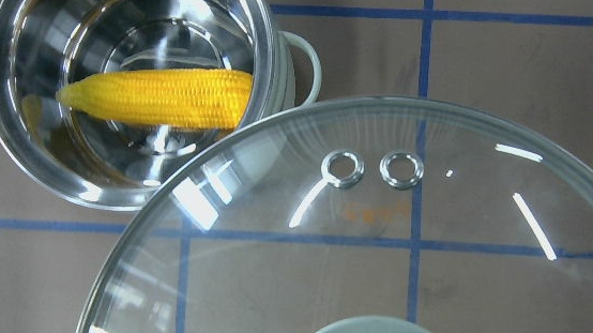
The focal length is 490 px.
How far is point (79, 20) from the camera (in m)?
0.450
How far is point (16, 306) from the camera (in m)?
0.529
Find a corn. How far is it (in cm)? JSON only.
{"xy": [182, 97], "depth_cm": 42.7}
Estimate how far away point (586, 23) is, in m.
0.505
